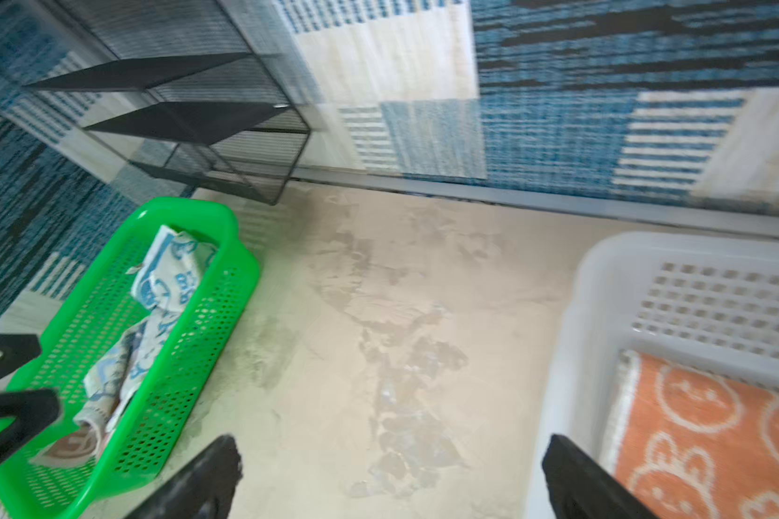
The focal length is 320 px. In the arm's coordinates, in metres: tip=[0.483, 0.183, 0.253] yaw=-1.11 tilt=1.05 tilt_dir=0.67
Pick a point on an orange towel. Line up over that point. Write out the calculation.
Orange towel: pixel (726, 463)
Going straight down, the gripper lands at: (477, 472)
Offset right in the picture ≈ 0.169 m
Offset up in the picture ≈ 0.002 m
Picture right, in the arm's axes = (cos(yaw), sin(yaw)) = (cos(-1.11), sin(-1.11)) = (0.445, -0.896)
Picture up, in the arm's axes = (-sin(yaw), cos(yaw)) = (0.896, 0.445)
Move = offset right · picture right + offset up · picture up = 0.169 · (0.445, -0.896) + 0.002 · (0.896, 0.445) = (0.077, -0.151) m
Goal = tip + move = (0.483, 0.183) + (0.077, -0.151) = (0.560, 0.032) m
Length of the move = √(0.077² + (-0.151)²) = 0.169 m
Lined up already (within 0.02 m)? 0.169 ≥ 0.02, so no
